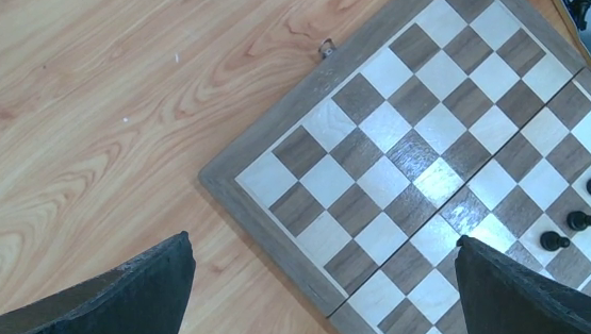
[INFO] point (380, 166) distance to camera: 0.346 metres
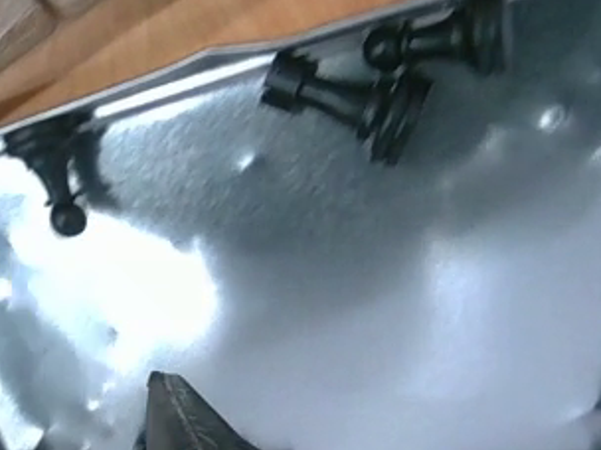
[INFO] point (127, 427) distance to camera: 0.203 metres
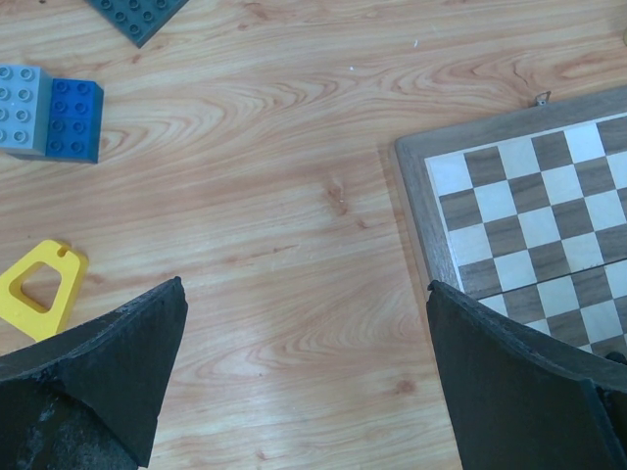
[INFO] point (554, 359) distance to camera: 0.083 metres
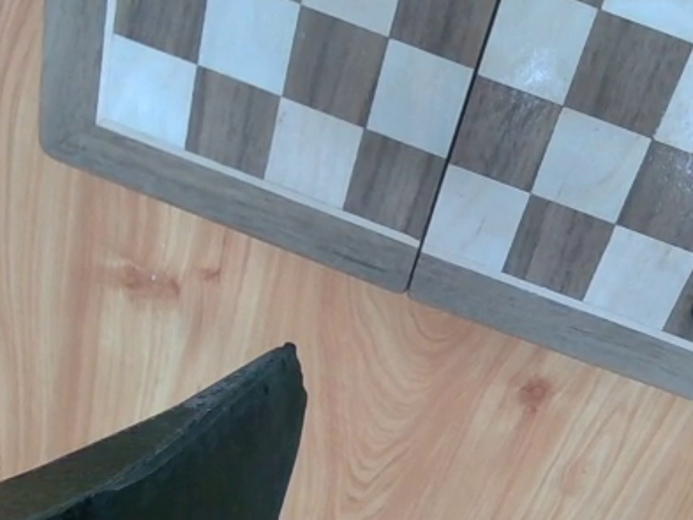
[INFO] point (55, 2) distance to camera: 0.276 metres
